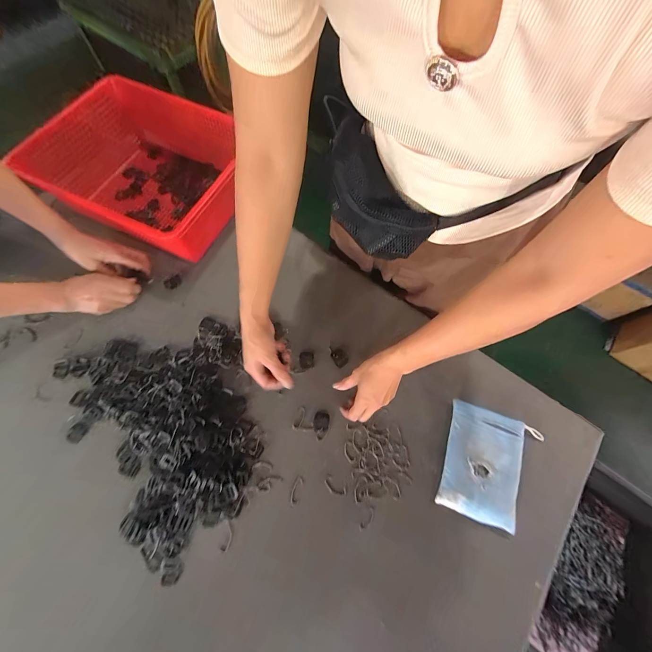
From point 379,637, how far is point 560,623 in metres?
0.40

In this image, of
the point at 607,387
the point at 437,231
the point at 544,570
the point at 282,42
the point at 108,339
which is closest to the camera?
the point at 282,42

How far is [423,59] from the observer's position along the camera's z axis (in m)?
0.17

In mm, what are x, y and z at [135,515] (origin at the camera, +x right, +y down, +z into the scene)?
(-287, 285, 420)

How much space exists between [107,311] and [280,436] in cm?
40.5

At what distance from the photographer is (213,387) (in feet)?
1.60

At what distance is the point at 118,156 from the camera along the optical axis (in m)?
0.66

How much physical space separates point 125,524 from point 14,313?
1.288 feet

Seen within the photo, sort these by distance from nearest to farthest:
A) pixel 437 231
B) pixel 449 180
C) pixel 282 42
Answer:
pixel 282 42
pixel 449 180
pixel 437 231

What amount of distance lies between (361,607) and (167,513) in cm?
30.6

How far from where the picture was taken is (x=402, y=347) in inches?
15.17

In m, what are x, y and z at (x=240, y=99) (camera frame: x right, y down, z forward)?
(-0.083, -0.221, 0.273)

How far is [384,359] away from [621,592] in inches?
24.19

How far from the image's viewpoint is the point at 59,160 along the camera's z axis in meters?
0.56

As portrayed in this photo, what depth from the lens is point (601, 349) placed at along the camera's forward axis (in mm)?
1202

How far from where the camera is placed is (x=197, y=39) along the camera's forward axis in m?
1.03

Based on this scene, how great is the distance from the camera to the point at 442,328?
0.34m

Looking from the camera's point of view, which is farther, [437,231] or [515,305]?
[437,231]

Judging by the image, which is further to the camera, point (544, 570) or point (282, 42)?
point (544, 570)

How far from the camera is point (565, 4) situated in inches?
4.69

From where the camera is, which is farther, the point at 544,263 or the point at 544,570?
the point at 544,570

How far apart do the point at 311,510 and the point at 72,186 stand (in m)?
0.79

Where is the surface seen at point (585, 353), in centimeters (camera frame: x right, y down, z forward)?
(112.3, 11.8, 120.9)
